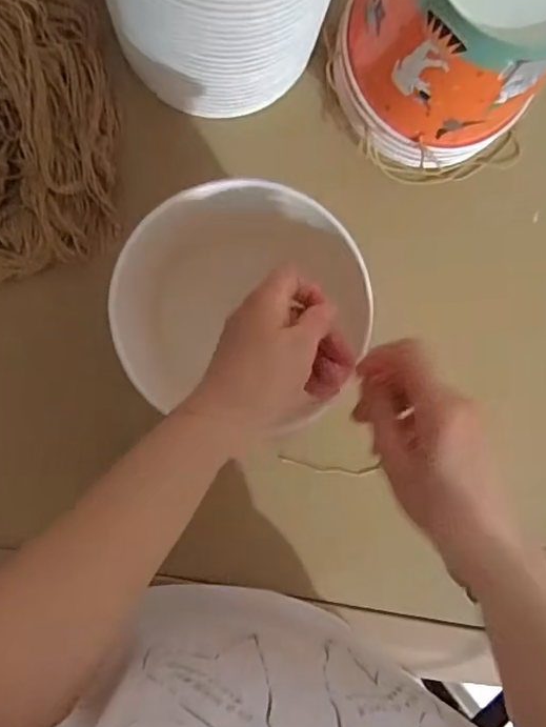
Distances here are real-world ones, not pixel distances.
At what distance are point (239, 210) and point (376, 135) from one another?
0.553ft

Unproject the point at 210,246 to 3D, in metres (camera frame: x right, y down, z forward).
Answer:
(-0.041, -0.076, 0.407)

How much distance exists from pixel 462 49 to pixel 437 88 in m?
0.042

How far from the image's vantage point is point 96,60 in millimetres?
483

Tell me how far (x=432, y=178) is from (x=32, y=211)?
328 millimetres

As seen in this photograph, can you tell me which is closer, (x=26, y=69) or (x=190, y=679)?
(x=190, y=679)

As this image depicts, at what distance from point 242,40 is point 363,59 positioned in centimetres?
11.5

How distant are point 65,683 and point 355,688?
0.505ft

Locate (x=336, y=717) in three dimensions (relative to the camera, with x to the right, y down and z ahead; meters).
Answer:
(0.032, 0.179, 0.305)

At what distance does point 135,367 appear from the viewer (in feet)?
1.269

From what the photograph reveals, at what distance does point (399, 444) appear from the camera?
0.340 meters

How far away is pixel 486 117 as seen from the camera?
445 millimetres

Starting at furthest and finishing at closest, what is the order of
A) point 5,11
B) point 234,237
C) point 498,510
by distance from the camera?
point 5,11 → point 234,237 → point 498,510

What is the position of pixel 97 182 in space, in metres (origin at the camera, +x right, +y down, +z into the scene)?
(-0.134, -0.138, 0.480)

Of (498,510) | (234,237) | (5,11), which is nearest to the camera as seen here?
(498,510)

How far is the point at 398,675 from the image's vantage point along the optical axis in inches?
14.14

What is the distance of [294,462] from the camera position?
1.709ft

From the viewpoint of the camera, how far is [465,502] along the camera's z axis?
0.323 metres

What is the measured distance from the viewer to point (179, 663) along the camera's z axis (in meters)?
0.340

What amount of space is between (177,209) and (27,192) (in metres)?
0.152

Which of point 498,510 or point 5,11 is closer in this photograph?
point 498,510

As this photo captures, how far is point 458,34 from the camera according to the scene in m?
0.369
